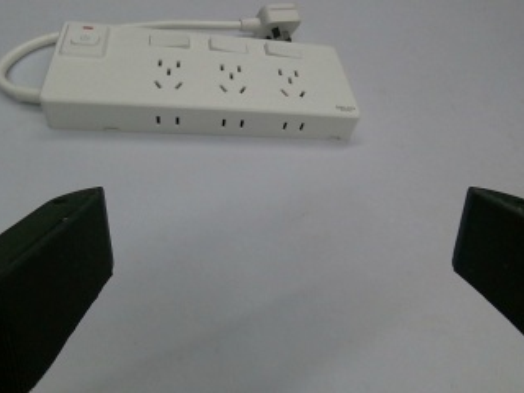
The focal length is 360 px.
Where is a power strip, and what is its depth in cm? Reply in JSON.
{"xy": [136, 79], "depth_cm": 23.6}
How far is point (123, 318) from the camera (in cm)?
17.4
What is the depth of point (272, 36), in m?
0.316
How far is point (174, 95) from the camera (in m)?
0.234
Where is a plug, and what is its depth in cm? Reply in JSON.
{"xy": [274, 25], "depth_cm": 30.0}
